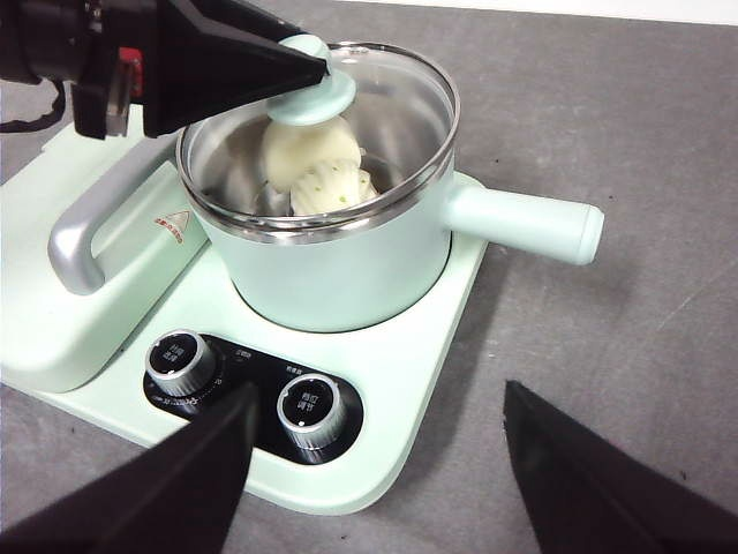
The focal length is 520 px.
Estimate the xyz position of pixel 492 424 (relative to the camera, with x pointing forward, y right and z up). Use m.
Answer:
(0.324, 0.071, -0.093)

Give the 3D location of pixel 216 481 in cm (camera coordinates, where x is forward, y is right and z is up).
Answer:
(9.9, -3.1, -3.9)

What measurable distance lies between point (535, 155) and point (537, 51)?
7.33 inches

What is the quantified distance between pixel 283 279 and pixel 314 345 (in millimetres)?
52

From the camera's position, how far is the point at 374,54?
0.32 m

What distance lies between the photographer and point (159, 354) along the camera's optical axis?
291 mm

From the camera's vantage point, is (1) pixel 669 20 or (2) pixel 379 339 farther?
(1) pixel 669 20

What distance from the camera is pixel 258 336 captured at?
31.8 cm

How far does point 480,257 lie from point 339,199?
108mm

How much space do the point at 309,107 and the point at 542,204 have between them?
0.13 m

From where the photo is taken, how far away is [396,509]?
29.8 cm

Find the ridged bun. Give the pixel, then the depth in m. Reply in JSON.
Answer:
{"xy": [332, 188], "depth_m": 0.296}

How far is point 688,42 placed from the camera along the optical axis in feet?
1.88

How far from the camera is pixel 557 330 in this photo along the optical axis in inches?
14.22

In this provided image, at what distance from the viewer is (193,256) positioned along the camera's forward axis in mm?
360

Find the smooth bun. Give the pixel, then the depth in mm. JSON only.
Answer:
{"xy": [299, 146], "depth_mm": 322}

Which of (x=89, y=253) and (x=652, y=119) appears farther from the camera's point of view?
(x=652, y=119)

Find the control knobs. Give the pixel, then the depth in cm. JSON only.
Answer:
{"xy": [308, 405], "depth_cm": 26.3}

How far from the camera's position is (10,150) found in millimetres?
582

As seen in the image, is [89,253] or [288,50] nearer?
[288,50]
